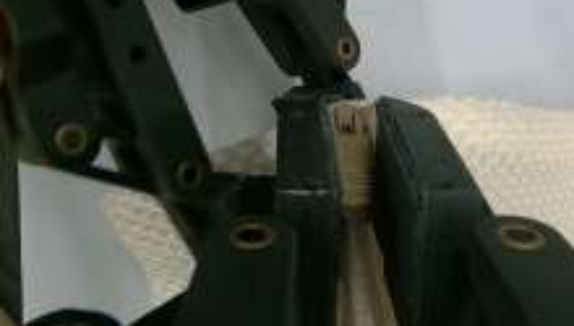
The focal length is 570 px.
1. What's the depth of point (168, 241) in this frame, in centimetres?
17.1
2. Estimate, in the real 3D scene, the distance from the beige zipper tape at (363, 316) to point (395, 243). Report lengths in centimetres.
2.5
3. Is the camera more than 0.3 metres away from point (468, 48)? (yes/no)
no
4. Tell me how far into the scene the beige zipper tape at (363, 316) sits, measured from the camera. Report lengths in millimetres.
101
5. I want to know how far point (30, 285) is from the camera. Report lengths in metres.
0.178
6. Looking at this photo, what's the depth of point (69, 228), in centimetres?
18.1
